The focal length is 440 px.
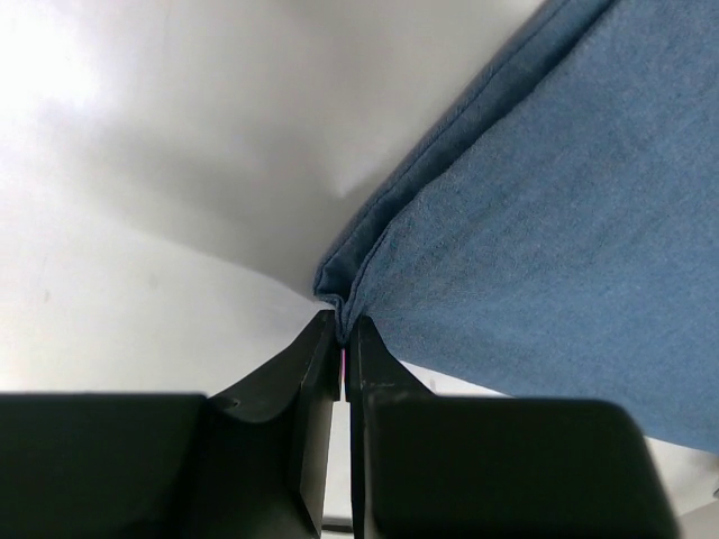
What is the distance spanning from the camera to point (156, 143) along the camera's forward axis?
0.341 feet

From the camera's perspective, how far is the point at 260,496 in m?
0.055

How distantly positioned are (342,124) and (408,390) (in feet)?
0.220

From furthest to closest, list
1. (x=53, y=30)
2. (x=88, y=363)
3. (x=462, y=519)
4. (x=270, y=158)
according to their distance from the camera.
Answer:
(x=88, y=363)
(x=270, y=158)
(x=53, y=30)
(x=462, y=519)

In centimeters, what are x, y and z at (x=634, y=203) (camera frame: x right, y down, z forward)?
(9.5, -2.4, 15.2)

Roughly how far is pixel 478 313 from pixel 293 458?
0.124 meters

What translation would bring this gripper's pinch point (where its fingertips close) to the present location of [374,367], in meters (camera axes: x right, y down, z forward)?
(0.009, 0.004, -0.054)

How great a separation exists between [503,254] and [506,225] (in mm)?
12

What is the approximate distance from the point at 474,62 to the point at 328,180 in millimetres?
47

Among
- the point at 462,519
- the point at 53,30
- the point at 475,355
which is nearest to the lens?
the point at 462,519

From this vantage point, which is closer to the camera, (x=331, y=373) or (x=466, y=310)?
(x=331, y=373)

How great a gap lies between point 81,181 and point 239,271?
49mm

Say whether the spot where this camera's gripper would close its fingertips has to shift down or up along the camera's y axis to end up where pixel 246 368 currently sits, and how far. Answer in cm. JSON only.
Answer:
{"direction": "down", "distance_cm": 2.1}

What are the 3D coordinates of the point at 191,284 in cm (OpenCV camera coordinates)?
(-5.2, 0.3, 13.7)

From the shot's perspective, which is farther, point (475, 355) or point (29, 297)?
point (475, 355)

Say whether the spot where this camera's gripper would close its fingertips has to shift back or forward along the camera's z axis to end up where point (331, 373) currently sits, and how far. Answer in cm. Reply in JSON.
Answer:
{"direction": "back", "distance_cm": 2.9}

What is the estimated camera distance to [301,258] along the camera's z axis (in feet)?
0.456

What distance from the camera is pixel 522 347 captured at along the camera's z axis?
197mm

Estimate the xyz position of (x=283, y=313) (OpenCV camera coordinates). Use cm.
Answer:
(-2.7, 1.4, 15.5)

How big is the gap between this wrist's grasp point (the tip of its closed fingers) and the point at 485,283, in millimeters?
54

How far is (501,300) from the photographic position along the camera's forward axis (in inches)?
6.61

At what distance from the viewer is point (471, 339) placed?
0.184 meters

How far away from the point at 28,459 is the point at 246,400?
4.6 centimetres

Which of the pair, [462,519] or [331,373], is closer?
[462,519]

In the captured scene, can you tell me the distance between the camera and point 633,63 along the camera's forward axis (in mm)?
116

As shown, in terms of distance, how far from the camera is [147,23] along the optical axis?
8.7cm

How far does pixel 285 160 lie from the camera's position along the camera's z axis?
0.114 meters
